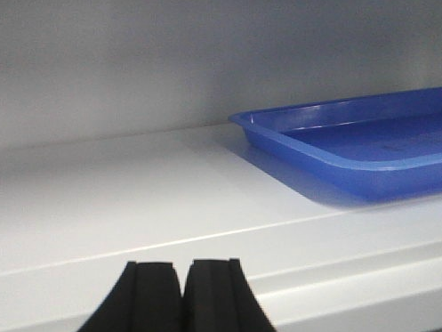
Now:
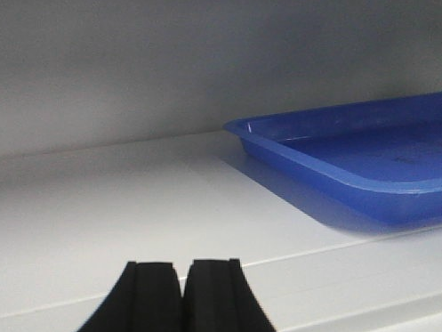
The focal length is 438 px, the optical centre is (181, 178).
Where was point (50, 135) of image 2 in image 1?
[69, 127]
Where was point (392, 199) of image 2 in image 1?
[368, 176]
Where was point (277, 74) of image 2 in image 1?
[279, 71]
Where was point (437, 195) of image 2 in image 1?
[406, 173]
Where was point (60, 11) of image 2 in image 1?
[80, 13]
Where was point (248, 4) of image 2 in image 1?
[253, 6]
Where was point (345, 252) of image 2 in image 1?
[326, 220]
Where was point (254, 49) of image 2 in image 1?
[259, 47]
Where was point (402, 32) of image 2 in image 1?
[399, 31]
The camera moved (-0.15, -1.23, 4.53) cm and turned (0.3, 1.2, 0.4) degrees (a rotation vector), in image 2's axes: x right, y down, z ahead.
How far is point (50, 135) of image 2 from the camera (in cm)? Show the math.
Match in image 1: (69, 127)
Lens distortion: small
Corrected for the turn = (69, 127) rotated by (-0.3, -1.2, -0.4) degrees = (59, 130)
Shift in x = 59 − 50 = 9 px, too small to triangulate
Depth by eye ≈ 53.9 cm
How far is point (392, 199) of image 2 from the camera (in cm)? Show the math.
Match in image 1: (368, 176)
Lens distortion: small
Corrected for the turn = (368, 176) rotated by (-0.3, -1.2, -0.4) degrees = (357, 177)
Shift in x = 357 − 392 = -35 px
Pixels from centre = 357 − 181 = 176 px
Depth = (focal length × move right − pixels from centre × move ahead) / shift = (438 × (-0.15) − 176 × 4.53) / (-35) = (-65.7 − 797.28) / (-35) = -862.98 / (-35) = 24.7 cm
